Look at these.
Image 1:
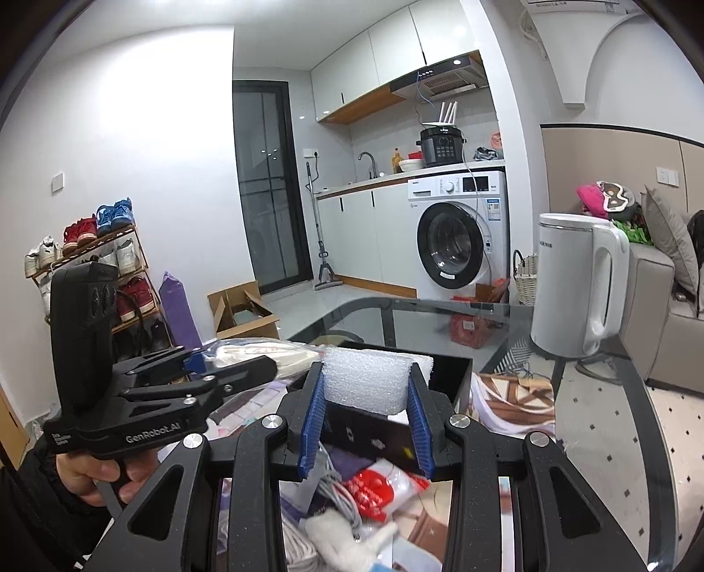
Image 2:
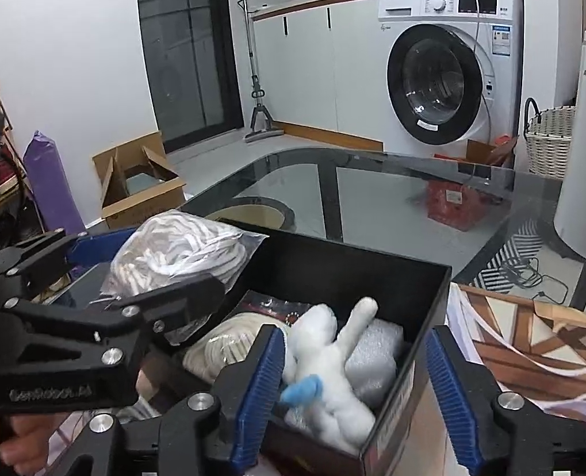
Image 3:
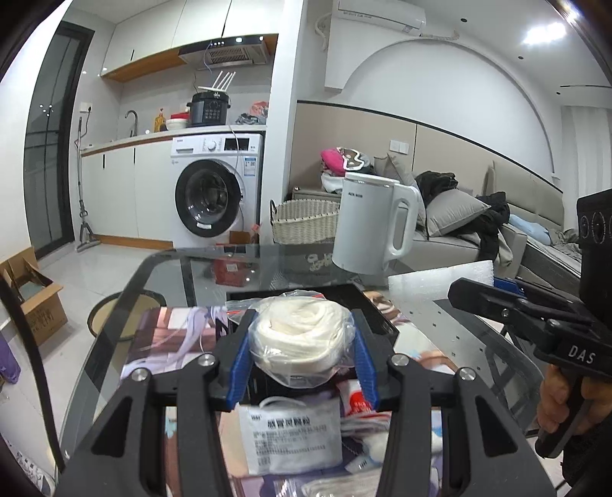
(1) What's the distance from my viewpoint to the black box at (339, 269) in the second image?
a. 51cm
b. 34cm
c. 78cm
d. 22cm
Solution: d
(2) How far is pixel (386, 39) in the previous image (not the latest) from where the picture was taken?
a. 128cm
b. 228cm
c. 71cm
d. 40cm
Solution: a
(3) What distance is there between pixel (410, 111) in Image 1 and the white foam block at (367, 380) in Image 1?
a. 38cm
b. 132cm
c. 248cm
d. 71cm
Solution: c
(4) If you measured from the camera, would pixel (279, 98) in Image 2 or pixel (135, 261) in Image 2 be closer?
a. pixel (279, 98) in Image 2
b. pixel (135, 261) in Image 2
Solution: b
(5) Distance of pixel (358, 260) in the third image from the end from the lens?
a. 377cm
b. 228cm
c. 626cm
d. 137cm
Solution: b
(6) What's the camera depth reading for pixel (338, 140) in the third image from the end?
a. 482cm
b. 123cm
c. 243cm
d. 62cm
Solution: c
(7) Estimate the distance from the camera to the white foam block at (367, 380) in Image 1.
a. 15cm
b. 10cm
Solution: b
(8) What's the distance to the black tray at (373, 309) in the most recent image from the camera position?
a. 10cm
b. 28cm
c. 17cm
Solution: b
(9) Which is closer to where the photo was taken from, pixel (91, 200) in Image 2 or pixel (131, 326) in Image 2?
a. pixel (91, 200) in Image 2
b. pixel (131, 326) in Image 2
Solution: b
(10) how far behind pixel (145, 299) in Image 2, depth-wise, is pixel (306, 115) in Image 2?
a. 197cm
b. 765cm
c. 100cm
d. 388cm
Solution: a
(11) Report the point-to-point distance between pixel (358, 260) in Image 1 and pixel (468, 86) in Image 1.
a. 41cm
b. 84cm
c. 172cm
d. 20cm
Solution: c
